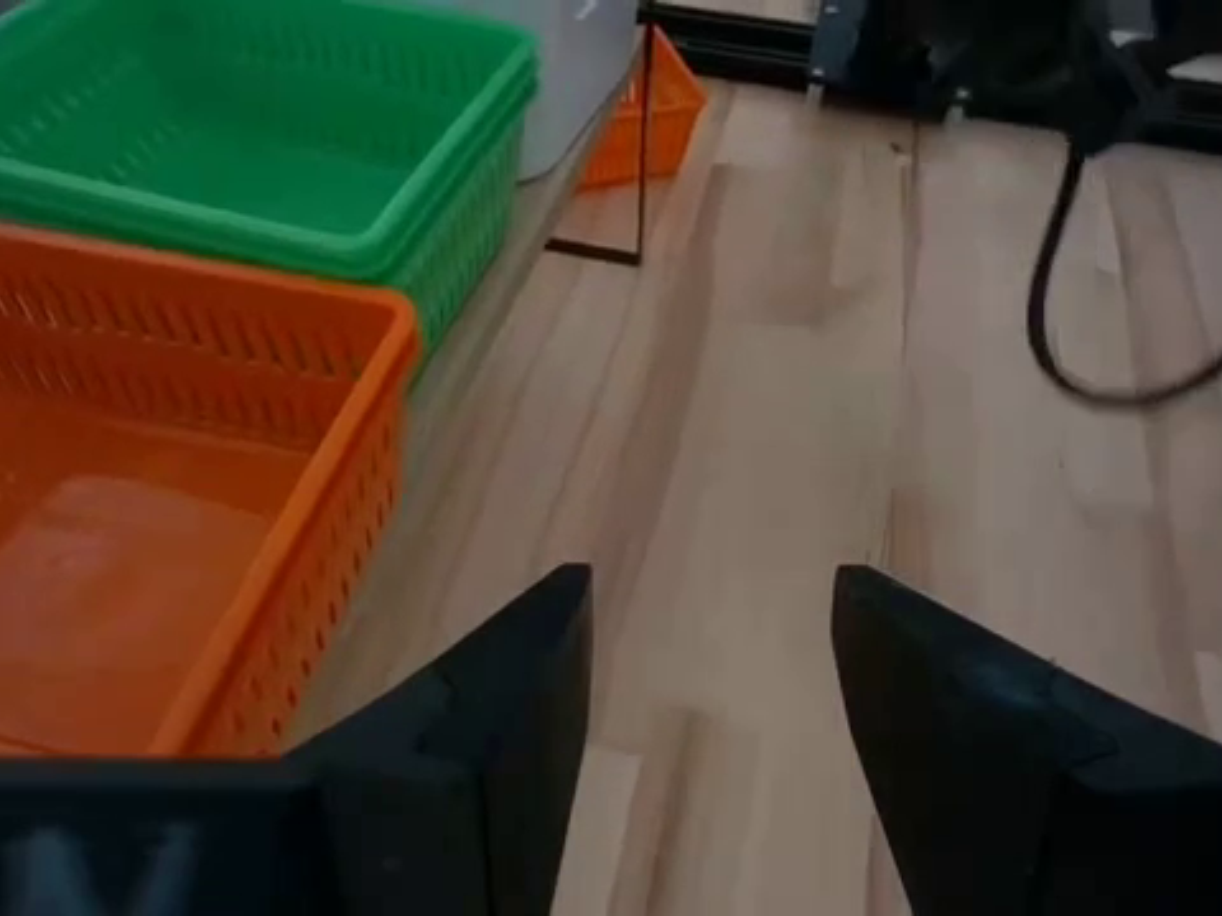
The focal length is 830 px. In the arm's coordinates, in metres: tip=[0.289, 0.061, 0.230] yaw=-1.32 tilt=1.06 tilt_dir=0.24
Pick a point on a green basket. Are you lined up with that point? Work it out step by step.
Green basket: pixel (266, 131)
Where the gripper would land if it went straight down: below the image
Gap right in the image ≈ -0.154 m
Gap up in the image ≈ 0.237 m
Image right, in the arm's axes = (cos(yaw), sin(yaw)) = (cos(-1.32), sin(-1.32)) = (0.248, -0.969)
Image up, in the arm's axes = (-sin(yaw), cos(yaw)) = (0.969, 0.248)
Move = gap right × image right + gap up × image up = -0.154 × (0.248, -0.969) + 0.237 × (0.969, 0.248) = (0.191, 0.208) m
Target = tip + move = (0.289, 0.061) + (0.191, 0.208) = (0.480, 0.269) m
Length of the move = √(0.191² + 0.208²) = 0.282 m
Lined up (within 0.02 m)? 0.282 ≥ 0.02, so no
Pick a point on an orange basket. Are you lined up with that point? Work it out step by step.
Orange basket: pixel (118, 418)
Where the gripper would land if it went straight down: below the image
Gap right in the image ≈ -0.167 m
Gap up in the image ≈ 0.111 m
Image right, in the arm's axes = (cos(yaw), sin(yaw)) = (cos(-1.32), sin(-1.32)) = (0.248, -0.969)
Image up, in the arm's axes = (-sin(yaw), cos(yaw)) = (0.969, 0.248)
Move = gap right × image right + gap up × image up = -0.167 × (0.248, -0.969) + 0.111 × (0.969, 0.248) = (0.066, 0.189) m
Target = tip + move = (0.289, 0.061) + (0.066, 0.189) = (0.355, 0.250) m
Length of the move = √(0.066² + 0.189²) = 0.200 m
Lined up (within 0.02 m)? 0.200 ≥ 0.02, so no
